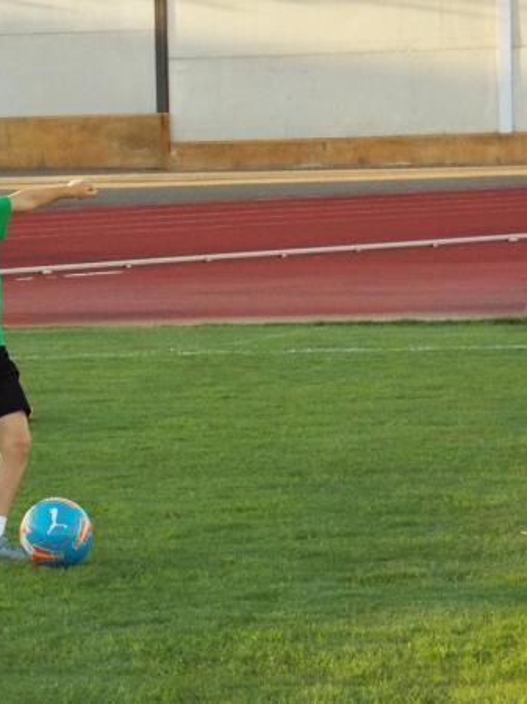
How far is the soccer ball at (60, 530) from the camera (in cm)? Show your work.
Edges: (18, 530), (93, 530)
True size ≈ 27.8 cm
Size in the image = 93 - 18 = 75 px
Focal length ≈ 4260 px
Distance from the camera = focal length · true size / size in the image = 4260 · 27.8 / 75 = 1579.0 cm
